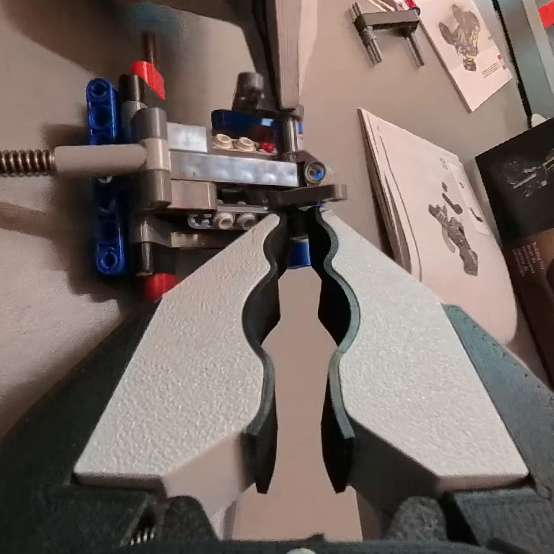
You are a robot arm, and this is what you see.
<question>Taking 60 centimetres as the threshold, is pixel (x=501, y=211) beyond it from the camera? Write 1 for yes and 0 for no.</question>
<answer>0</answer>
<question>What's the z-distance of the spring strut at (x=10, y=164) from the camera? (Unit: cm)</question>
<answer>11.3 centimetres</answer>
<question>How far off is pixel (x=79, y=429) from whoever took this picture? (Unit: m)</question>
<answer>0.072 metres</answer>
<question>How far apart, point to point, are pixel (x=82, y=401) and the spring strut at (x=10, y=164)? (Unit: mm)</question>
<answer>68 millimetres</answer>
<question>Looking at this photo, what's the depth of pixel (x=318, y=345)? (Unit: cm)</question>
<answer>18.9 centimetres</answer>
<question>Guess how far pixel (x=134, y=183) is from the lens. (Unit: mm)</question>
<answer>128 millimetres</answer>
